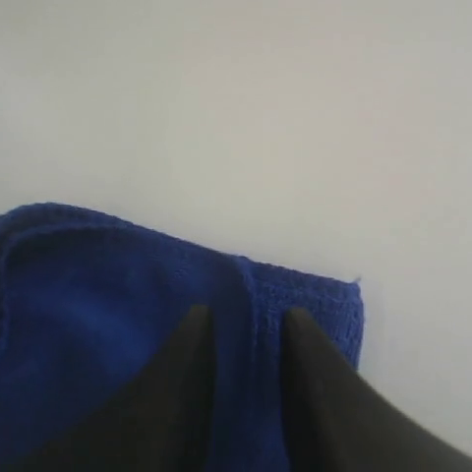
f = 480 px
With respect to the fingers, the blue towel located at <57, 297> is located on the left.
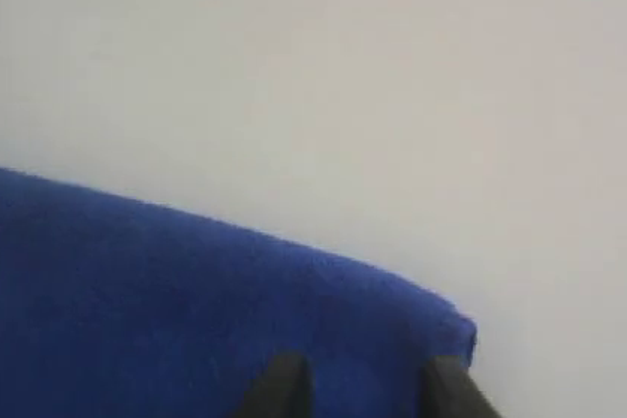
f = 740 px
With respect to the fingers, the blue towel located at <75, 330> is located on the left.
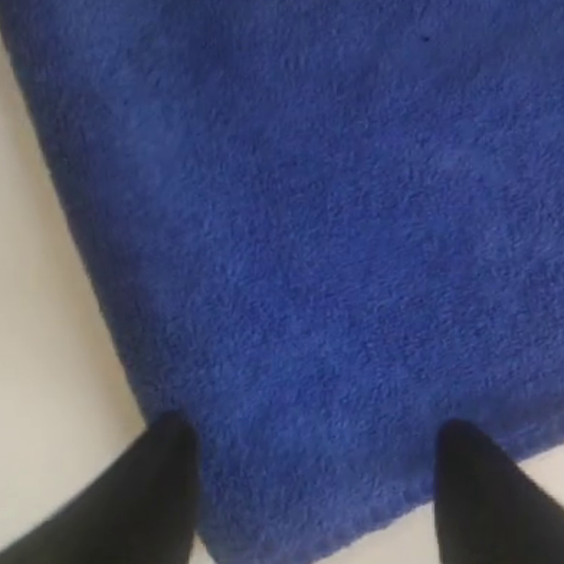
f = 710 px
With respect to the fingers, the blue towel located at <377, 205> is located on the right.
